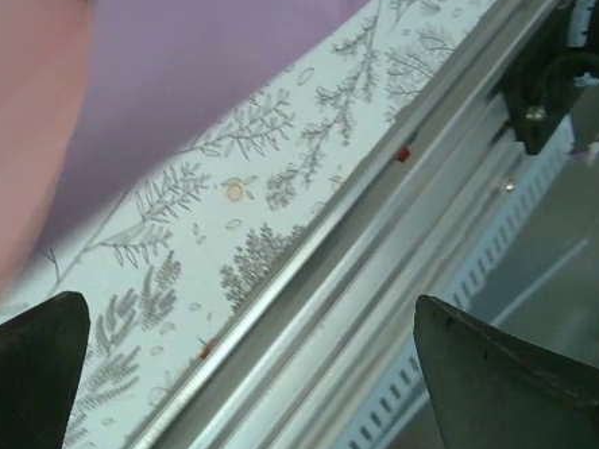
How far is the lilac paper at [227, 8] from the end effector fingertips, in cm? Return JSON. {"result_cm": 12.5}
